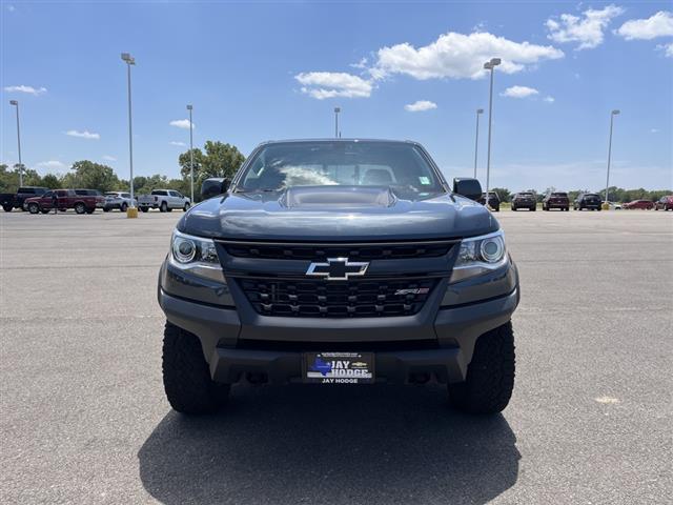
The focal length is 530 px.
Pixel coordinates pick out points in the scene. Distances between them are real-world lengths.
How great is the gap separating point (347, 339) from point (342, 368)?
0.55 ft

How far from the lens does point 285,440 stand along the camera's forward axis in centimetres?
307

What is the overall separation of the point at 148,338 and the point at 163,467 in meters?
2.51

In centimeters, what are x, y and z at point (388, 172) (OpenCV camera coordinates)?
(40, -62, 411)

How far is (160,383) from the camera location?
155 inches

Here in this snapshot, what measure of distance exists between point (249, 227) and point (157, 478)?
1.34 metres

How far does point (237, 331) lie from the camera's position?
8.50 ft

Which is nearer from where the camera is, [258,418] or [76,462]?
[76,462]

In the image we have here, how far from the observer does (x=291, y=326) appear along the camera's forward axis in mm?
2529

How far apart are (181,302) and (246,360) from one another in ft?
1.58

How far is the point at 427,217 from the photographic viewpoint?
2.68m

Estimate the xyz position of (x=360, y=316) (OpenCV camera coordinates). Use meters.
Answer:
(0.11, 0.31, 2.56)

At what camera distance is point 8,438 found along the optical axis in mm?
3076

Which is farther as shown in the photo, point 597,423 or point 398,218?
point 597,423

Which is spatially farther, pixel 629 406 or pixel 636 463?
pixel 629 406

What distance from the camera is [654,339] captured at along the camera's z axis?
5.09m

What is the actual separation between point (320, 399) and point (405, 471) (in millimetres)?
1029

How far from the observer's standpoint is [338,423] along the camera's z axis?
329cm

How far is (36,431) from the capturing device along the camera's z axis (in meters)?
3.16

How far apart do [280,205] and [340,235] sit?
56 centimetres

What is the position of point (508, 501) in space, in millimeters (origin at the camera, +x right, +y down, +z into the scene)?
(799, 1155, 2477)
